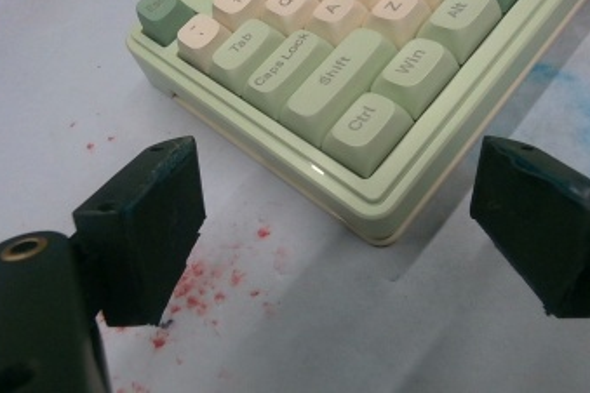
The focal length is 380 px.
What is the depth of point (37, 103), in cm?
21.3
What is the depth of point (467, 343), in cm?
10.1
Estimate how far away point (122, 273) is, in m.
0.07
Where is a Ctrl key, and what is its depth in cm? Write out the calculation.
Pixel: (368, 131)
Edges: (342, 163), (392, 101)
Size in the image = sqrt((392 - 342)^2 + (163 - 101)^2) = 80 px
Physical size ≈ 2.3 cm
Distance from the camera = focal length * physical size / size in the image = 380 * 2.3 / 80 = 10.9 cm
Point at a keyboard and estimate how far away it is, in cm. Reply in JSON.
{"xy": [352, 73], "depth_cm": 11.4}
